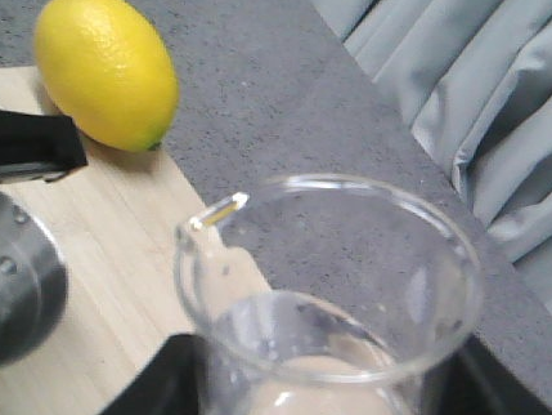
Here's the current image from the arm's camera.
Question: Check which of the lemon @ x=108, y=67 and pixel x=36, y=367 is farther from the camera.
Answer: the lemon @ x=108, y=67

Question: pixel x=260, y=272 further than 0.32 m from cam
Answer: nope

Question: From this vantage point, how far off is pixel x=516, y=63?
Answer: 529 mm

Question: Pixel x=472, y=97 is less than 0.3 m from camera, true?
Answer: nope

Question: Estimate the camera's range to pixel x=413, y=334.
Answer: 131 mm

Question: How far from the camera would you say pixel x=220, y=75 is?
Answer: 496 mm

